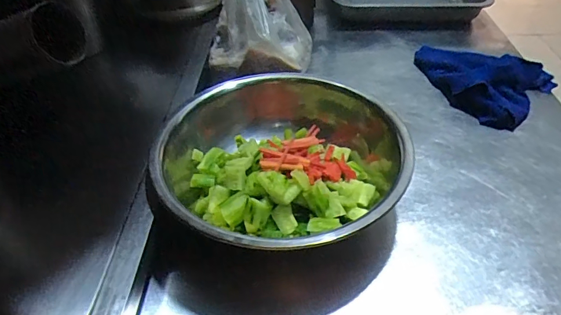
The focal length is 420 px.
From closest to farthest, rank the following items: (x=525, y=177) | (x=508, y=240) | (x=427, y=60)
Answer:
(x=508, y=240), (x=525, y=177), (x=427, y=60)

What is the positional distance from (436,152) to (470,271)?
0.167m

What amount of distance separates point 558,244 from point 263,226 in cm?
29.2

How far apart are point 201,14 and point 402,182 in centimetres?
49.6

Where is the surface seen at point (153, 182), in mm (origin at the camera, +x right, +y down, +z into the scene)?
(-118, 23, 388)

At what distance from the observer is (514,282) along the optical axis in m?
0.385

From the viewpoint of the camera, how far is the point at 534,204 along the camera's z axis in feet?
1.488

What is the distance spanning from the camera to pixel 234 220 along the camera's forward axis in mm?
399

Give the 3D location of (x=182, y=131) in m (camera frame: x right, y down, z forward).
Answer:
(-0.114, -0.030, 0.488)

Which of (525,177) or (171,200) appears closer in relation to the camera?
(171,200)

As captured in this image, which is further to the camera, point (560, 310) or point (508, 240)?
point (508, 240)

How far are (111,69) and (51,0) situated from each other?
127mm

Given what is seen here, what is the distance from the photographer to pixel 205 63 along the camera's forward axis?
0.609 m

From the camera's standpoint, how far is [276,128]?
0.525 metres

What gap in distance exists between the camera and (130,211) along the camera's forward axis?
1.302ft

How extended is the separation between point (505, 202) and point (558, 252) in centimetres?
7.3

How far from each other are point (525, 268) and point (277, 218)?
0.240m

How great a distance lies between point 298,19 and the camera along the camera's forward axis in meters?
0.677

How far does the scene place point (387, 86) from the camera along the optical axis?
24.93 inches

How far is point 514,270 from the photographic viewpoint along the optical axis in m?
0.393

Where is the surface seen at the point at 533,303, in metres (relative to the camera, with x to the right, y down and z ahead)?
(0.224, 0.129, 0.369)

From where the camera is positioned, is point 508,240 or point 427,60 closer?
point 508,240

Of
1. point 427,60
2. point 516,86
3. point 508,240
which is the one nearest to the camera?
point 508,240
